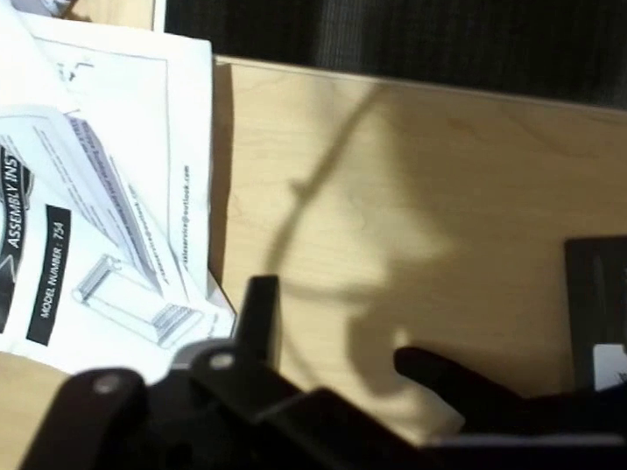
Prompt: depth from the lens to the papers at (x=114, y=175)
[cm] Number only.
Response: 41.1

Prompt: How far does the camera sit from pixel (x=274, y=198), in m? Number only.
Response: 0.433

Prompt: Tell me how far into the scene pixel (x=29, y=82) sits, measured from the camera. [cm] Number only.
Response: 41.9

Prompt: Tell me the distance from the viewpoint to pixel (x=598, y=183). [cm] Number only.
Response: 36.9

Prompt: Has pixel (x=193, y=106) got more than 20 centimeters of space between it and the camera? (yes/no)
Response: yes

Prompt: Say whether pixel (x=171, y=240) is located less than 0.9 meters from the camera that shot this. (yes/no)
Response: yes

